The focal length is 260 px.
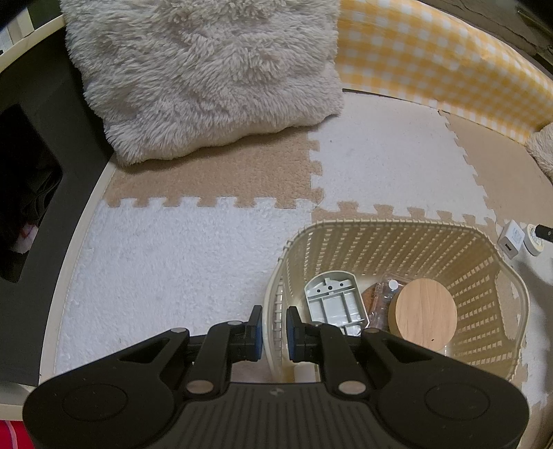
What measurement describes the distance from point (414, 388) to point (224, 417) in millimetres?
49

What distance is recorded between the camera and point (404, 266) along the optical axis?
214 mm

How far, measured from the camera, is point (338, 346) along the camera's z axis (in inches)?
3.22

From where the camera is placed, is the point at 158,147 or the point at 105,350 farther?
the point at 158,147

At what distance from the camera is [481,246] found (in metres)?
0.172

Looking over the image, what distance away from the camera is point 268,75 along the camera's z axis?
249 mm

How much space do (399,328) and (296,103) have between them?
0.289 m

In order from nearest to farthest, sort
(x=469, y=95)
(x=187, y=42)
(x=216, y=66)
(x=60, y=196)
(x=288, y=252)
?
(x=288, y=252) < (x=187, y=42) < (x=216, y=66) < (x=60, y=196) < (x=469, y=95)

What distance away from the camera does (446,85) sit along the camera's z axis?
34.9 cm

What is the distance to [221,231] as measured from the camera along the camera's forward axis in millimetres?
280

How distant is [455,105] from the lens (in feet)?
1.283

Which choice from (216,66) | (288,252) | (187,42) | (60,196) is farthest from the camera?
(60,196)

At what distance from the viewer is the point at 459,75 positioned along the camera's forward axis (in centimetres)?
31.0

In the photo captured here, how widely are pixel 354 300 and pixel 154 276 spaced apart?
0.206m

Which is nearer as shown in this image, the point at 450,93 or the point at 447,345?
the point at 447,345

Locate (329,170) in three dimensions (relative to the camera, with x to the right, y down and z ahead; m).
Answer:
(0.071, -0.106, 0.322)

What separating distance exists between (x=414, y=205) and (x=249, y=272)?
0.226 meters

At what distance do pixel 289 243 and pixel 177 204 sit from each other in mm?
196

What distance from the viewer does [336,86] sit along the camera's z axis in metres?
0.331

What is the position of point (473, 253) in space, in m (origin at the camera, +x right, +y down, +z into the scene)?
(0.179, 0.002, 0.183)

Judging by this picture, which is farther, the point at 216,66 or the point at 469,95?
the point at 469,95

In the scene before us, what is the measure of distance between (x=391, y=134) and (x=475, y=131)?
26.2 cm

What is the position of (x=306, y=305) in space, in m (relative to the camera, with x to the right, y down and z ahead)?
(0.027, 0.047, 0.221)
